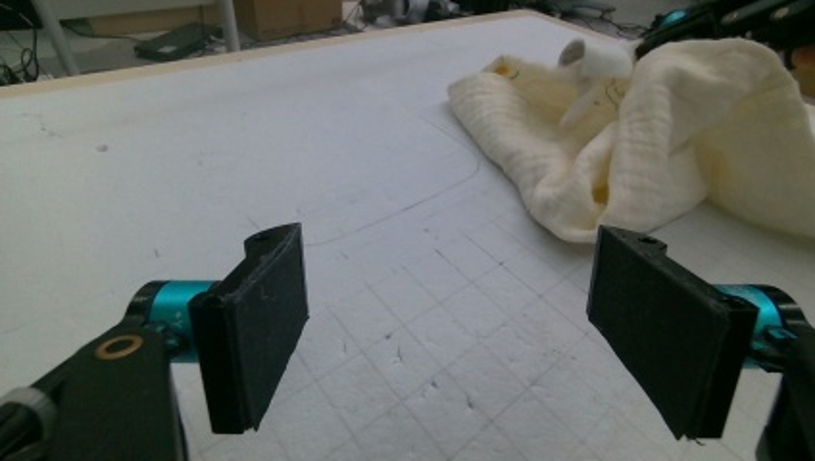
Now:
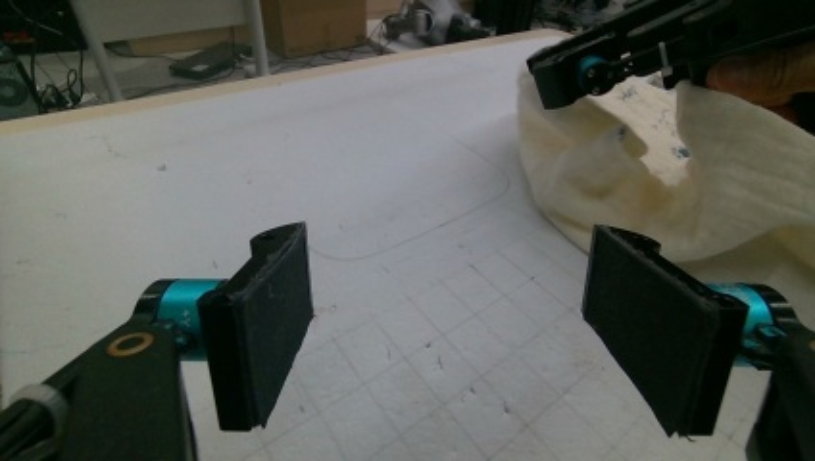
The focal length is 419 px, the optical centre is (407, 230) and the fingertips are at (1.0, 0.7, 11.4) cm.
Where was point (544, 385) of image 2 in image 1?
[511, 376]
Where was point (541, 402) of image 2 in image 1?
[506, 395]
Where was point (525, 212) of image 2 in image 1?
[495, 195]
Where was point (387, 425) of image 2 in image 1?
[339, 425]
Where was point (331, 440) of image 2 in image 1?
[276, 444]
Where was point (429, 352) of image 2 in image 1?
[389, 344]
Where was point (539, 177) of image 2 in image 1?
[515, 164]
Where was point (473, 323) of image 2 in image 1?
[437, 312]
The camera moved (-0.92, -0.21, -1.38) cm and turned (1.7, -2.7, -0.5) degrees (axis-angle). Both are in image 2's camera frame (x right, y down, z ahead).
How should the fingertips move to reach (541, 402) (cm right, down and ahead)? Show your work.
Match in image 1: (506, 395)
Lens distortion: small
Corrected for the turn = (506, 395) rotated by (-1.7, 2.7, 0.5) degrees = (527, 413)
Disparity in x = 527 − 541 = -14 px
Pixels from centre = 527 − 407 = 120 px
Depth = (focal length × move right − pixels from centre × move ahead) / disparity = (419 × (-0.92) − 120 × (-1.38)) / (-14) = (-385.48 − (-165.6)) / (-14) = -219.88 / (-14) = 15.7 cm
Right of the camera = (x − centre x) × depth / focal length = (541 − 407) × 15.7 / 419 = 5.0 cm
Down from the camera = (y − centre y) × depth / focal length = (402 − 230) × 15.7 / 419 = 6.4 cm
From the fingertips = (right, down, depth) − fingertips = (5.0, 6.4, 15.7) − (1.0, 0.7, 11.4) = (4.0, 5.7, 4.3) cm
Is that point where the fingertips would close? no
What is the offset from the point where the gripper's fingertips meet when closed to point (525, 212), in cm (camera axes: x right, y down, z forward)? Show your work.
Match in image 1: (495, 195)
Lens distortion: small
Corrected for the turn = (495, 195) rotated by (-1.7, 2.7, 0.5) degrees = (516, 208)
Disparity in x = 516 − 525 = -9 px, too small to triangulate
Estimated depth ≈ 25.1 cm
Right of the camera = (x − centre x) × depth / focal length = (525 − 407) × 25.1 / 419 = 7.1 cm
Down from the camera = (y − centre y) × depth / focal length = (212 − 230) × 25.1 / 419 = -1.1 cm
From the fingertips = (right, down, depth) − fingertips = (7.1, -1.1, 25.1) − (1.0, 0.7, 11.4) = (6.1, -1.8, 13.7) cm
Is that point where the fingertips would close? no
